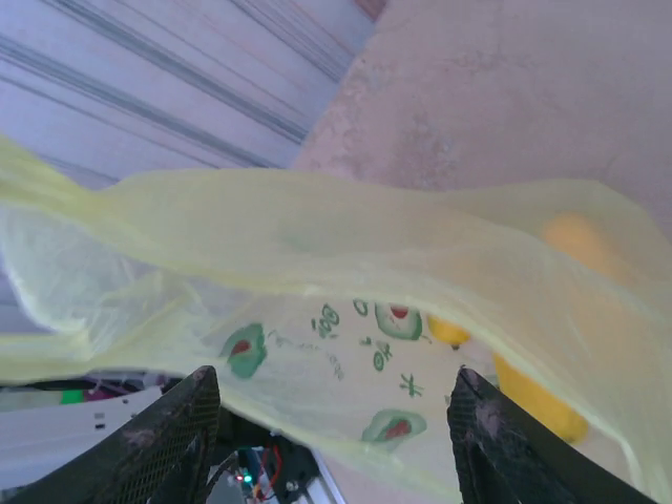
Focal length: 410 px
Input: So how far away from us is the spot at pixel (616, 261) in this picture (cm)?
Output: 31.6cm.
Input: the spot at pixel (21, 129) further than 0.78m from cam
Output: No.
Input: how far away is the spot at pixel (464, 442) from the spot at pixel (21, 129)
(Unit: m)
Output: It comes to 0.600m.
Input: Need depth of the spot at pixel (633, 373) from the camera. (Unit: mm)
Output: The camera is 277mm from the spot at pixel (633, 373).
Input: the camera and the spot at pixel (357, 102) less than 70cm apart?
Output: Yes.
